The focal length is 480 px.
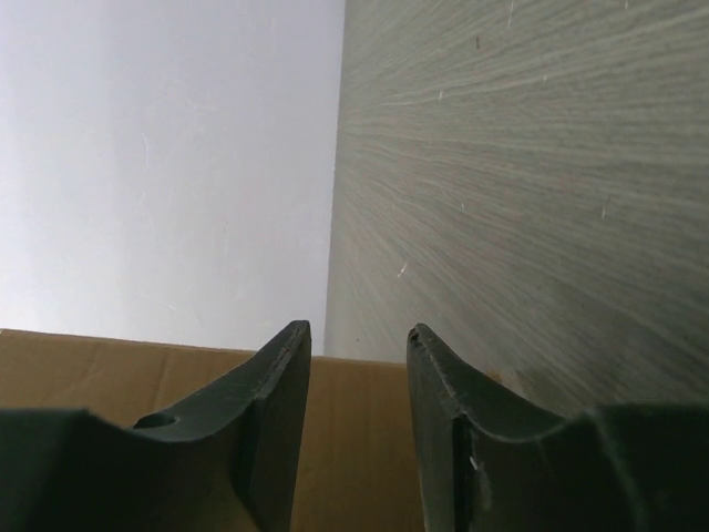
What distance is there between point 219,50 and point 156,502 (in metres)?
0.802

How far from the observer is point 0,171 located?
29.28 inches

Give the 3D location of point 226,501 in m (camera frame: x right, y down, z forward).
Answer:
(-0.017, 0.032, 0.064)

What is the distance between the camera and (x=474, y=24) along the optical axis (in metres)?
0.225

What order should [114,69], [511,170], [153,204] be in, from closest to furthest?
[511,170] < [114,69] < [153,204]

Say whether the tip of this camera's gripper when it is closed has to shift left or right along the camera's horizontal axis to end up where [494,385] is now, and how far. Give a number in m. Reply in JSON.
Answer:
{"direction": "right", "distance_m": 0.026}

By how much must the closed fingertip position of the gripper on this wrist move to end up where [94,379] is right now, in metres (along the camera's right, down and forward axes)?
(-0.084, 0.017, 0.006)

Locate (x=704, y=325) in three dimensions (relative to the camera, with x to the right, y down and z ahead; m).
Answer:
(0.075, 0.013, 0.099)

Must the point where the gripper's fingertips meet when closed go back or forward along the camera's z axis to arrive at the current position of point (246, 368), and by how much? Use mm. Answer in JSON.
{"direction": "back", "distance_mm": 48}

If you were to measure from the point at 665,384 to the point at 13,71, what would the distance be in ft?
2.897

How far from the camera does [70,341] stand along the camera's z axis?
0.165 metres

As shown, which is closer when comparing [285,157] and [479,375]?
[479,375]

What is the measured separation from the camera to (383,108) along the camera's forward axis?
416 mm

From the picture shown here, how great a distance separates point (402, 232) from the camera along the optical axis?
34.2 centimetres

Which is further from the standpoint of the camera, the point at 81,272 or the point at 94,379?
the point at 81,272

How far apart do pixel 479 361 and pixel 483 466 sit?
0.162m

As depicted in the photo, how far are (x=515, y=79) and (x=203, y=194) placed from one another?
69.5 centimetres

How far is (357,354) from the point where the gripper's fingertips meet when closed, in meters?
0.359

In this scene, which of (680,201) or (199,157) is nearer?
(680,201)

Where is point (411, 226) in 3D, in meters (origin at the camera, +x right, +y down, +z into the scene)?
(0.039, -0.026, 0.321)

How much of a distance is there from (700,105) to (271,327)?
836 millimetres

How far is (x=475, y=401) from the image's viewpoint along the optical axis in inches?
3.21

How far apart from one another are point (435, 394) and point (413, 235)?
0.229 meters

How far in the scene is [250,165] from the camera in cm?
80.1

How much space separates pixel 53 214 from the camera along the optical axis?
2.544 ft

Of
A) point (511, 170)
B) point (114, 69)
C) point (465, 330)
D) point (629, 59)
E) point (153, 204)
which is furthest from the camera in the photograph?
point (153, 204)

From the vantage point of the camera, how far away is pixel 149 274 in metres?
0.828
